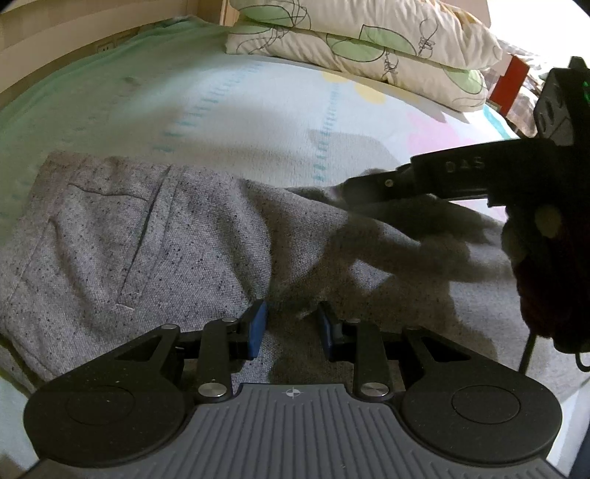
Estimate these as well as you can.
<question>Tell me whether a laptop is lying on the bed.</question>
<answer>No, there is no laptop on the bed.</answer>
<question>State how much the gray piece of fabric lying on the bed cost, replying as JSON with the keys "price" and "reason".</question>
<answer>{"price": null, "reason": "The photo doesn't show what the gray fabric cost, so I can't tell."}</answer>
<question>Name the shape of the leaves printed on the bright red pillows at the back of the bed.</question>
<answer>The pillows at the back aren't bright red; they are cream-colored, with rounded, oval green leaves printed on them.</answer>
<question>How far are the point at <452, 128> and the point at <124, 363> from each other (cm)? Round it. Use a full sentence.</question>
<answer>The estimated distance from the point at <124, 363> to the point at <452, 128> is 62 cm.</answer>
